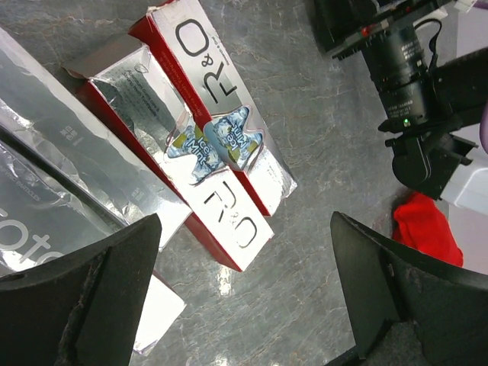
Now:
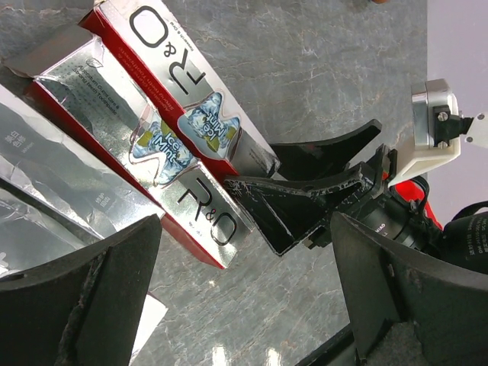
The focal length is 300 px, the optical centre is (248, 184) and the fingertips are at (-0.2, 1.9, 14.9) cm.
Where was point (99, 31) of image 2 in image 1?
[147, 38]
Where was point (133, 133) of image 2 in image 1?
[169, 135]
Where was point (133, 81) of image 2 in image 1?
[173, 87]
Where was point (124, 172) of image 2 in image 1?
[158, 170]
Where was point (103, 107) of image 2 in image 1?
[145, 109]
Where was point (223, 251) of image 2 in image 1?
[242, 254]
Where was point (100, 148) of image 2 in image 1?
[139, 146]
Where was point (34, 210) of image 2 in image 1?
[76, 198]
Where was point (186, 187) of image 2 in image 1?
[213, 189]
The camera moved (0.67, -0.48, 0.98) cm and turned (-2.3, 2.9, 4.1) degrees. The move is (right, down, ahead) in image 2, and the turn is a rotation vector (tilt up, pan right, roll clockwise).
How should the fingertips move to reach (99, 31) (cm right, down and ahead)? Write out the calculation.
In image 1: (147, 38)
Lens distortion: small
With the camera's turn undone = (147, 38) rotated by (2.3, -2.9, -4.1) degrees = (116, 28)
Shift in x = 116 - 99 = 17 px
Pixels from centre = 116 - 248 = -132 px
Depth = (focal length × move right - pixels from centre × move ahead) / shift = (300 × 0.67 - (-132) × 0.98) / 17 = (201 - (-129.36)) / 17 = 330.36 / 17 = 19.4 cm
Right of the camera ≈ -9.8 cm
Down from the camera ≈ -10.0 cm
Offset = (right, down, depth) - fingertips = (-9.8, -10.0, 19.4) - (-0.2, 1.9, 14.9) = (-9.6, -11.9, 4.5) cm
Is that point where the fingertips would close? no
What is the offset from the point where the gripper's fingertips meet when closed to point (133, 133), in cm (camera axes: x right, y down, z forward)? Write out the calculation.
In image 1: (169, 135)
Lens distortion: small
With the camera's turn undone = (169, 135) rotated by (2.3, -2.9, -4.1) degrees = (148, 128)
Shift in x = 148 - 133 = 15 px
Pixels from centre = 148 - 248 = -100 px
Depth = (focal length × move right - pixels from centre × move ahead) / shift = (300 × 0.67 - (-100) × 0.98) / 15 = (201 - (-98)) / 15 = 299 / 15 = 19.9 cm
Right of the camera = (x - centre x) × depth / focal length = (133 - 248) × 19.9 / 300 = -7.6 cm
Down from the camera = (y - centre y) × depth / focal length = (133 - 184) × 19.9 / 300 = -3.4 cm
Offset = (right, down, depth) - fingertips = (-7.6, -3.4, 19.9) - (-0.2, 1.9, 14.9) = (-7.4, -5.3, 5.0) cm
Is that point where the fingertips would close? no
